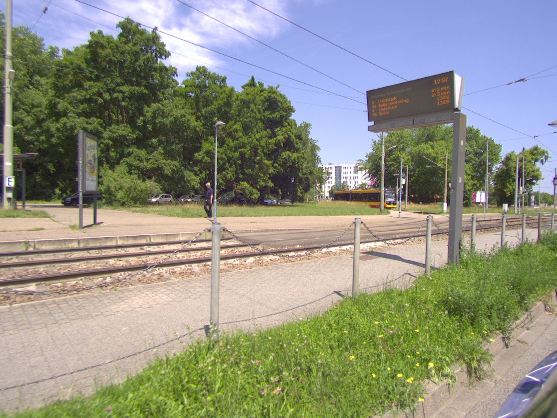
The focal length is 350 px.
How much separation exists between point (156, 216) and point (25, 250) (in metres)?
9.60

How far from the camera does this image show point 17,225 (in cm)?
1134

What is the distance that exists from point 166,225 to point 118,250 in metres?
3.84

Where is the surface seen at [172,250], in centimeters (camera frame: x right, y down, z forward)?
(-267, 101, 861)

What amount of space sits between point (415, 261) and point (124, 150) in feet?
84.6

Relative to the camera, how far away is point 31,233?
30.1ft

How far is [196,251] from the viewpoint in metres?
9.06

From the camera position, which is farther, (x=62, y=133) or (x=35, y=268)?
(x=62, y=133)

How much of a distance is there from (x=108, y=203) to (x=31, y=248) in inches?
858

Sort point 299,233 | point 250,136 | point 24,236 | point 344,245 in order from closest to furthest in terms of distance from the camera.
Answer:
point 24,236 → point 344,245 → point 299,233 → point 250,136

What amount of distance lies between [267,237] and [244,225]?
2857 mm

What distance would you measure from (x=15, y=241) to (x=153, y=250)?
3.20 m

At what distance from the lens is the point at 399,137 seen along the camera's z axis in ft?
243

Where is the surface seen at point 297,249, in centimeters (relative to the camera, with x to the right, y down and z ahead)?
(53, 109, 961)

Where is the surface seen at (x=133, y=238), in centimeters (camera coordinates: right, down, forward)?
(-429, 84, 1001)

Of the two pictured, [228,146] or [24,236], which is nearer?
[24,236]

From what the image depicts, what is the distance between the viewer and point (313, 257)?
900 centimetres

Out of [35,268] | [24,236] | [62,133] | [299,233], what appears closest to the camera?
[35,268]

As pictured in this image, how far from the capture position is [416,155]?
75530 millimetres

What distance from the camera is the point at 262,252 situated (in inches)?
340

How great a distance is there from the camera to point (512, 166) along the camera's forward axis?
71.2 metres

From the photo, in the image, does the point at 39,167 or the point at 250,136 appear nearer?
the point at 250,136

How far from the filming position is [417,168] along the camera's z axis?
74680mm
